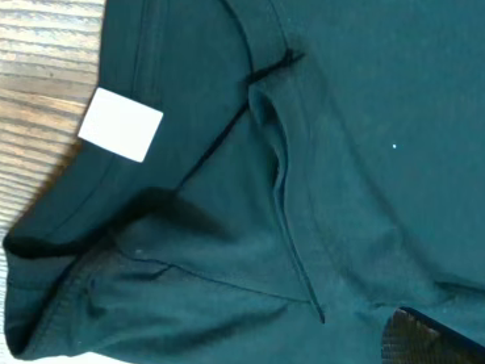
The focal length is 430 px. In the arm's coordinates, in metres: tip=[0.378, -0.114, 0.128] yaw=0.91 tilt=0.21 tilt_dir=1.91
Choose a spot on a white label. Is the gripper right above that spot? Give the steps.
White label: at (120, 125)
Spot straight below the gripper: (153, 164)
Gap right in the image ≈ -0.017 m
Gap up in the image ≈ 0.021 m
Image right, in the arm's axes = (cos(yaw), sin(yaw)) = (cos(0.91), sin(0.91)) = (0.614, 0.790)
Image up, in the arm's axes = (-sin(yaw), cos(yaw)) = (-0.790, 0.614)
Move = gap right × image right + gap up × image up = -0.017 × (0.614, 0.790) + 0.021 × (-0.790, 0.614) = (-0.027, -0.001) m
Goal = tip + move = (0.378, -0.114) + (-0.027, -0.001) = (0.351, -0.115) m
Distance to move = √((-0.027)² + (-0.001)²) = 0.027 m
Lined up (within 0.02 m)? 0.027 ≥ 0.02, so no
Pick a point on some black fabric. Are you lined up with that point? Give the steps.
Black fabric: at (364, 182)
Spot straight below the gripper: (153, 164)
Gap right in the image ≈ 0.118 m
Gap up in the image ≈ -0.012 m
Image right, in the arm's axes = (cos(yaw), sin(yaw)) = (cos(0.91), sin(0.91)) = (0.614, 0.790)
Image up, in the arm's axes = (-sin(yaw), cos(yaw)) = (-0.790, 0.614)
Move = gap right × image right + gap up × image up = 0.118 × (0.614, 0.790) + (-0.012) × (-0.790, 0.614) = (0.082, 0.086) m
Goal = tip + move = (0.378, -0.114) + (0.082, 0.086) = (0.460, -0.028) m
Distance to move = √(0.082² + 0.086²) = 0.119 m
Lined up (within 0.02 m)? 0.119 ≥ 0.02, so no
